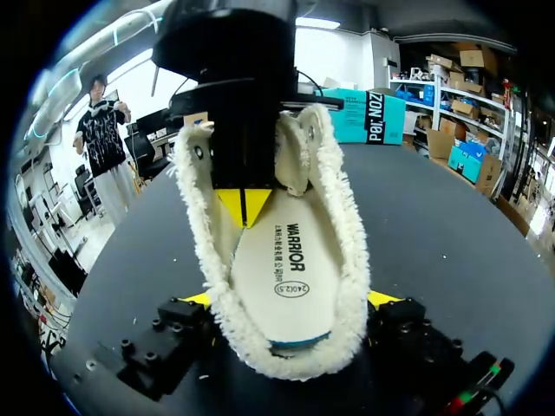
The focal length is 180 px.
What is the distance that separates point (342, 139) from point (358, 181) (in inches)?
8.93

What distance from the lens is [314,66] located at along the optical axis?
96.86 inches

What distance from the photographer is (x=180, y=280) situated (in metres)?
0.124

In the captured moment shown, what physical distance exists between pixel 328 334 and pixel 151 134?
10.716ft

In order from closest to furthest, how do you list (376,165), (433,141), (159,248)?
(159,248) < (376,165) < (433,141)

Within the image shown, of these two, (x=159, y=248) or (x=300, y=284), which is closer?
(x=300, y=284)

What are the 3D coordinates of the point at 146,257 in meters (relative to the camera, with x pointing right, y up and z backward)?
(-0.149, -0.038, -0.145)

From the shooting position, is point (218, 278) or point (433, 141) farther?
point (433, 141)

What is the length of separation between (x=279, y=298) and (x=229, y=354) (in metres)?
0.049

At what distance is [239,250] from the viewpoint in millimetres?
110

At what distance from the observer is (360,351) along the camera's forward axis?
0.249ft

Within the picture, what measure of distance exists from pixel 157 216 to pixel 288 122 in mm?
214

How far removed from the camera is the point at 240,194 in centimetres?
13.1

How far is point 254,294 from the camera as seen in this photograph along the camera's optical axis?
79 millimetres

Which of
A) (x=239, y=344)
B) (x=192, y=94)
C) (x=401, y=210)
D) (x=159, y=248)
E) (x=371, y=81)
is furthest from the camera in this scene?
(x=371, y=81)

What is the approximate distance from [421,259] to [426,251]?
0.014m

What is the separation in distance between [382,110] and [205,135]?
1.500 feet

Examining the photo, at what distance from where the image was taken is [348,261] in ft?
0.239

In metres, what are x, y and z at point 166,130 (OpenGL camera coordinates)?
(-1.952, 1.440, -2.125)

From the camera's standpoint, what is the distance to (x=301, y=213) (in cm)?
13.4

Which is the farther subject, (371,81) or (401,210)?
(371,81)

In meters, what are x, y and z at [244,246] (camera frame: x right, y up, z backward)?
(-0.028, -0.016, -0.113)

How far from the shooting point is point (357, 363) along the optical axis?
7.2 centimetres
